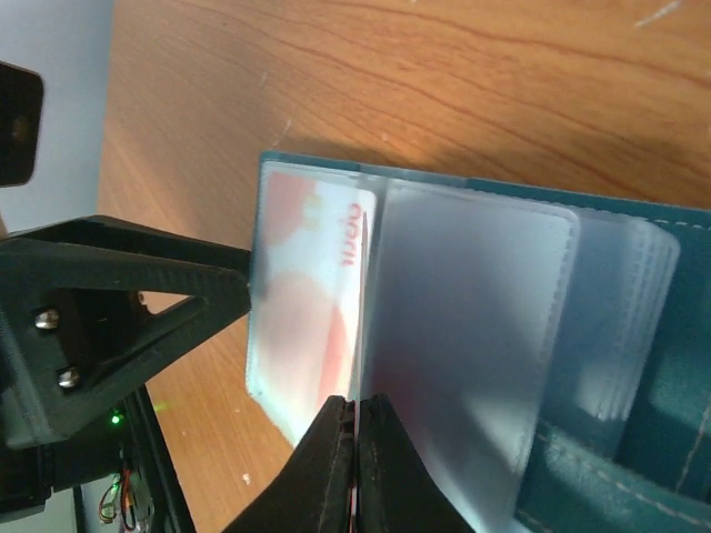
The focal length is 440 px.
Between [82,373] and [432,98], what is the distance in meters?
0.143

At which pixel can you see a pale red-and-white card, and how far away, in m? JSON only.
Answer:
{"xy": [306, 300], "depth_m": 0.145}

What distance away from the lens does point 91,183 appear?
1.843 ft

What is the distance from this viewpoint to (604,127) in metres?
0.084

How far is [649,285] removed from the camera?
0.230 ft

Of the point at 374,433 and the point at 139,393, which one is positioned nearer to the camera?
the point at 374,433

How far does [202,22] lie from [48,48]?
1.123 feet

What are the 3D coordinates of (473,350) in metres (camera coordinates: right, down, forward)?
(0.024, 0.018, 0.090)

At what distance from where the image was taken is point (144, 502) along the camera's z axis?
0.353 metres

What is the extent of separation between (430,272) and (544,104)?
0.144 feet

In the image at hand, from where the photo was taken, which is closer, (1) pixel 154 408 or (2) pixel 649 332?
(2) pixel 649 332

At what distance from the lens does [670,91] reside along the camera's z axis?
76 mm

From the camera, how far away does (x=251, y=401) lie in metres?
0.209

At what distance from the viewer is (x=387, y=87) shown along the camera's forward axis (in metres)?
0.131

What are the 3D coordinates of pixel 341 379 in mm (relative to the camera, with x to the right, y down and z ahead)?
(-4, 34, 129)

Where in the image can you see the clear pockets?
[467,333]

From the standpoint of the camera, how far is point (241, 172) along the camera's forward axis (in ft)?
0.688

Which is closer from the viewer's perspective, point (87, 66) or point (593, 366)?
point (593, 366)

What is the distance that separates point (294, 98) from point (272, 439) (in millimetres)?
146
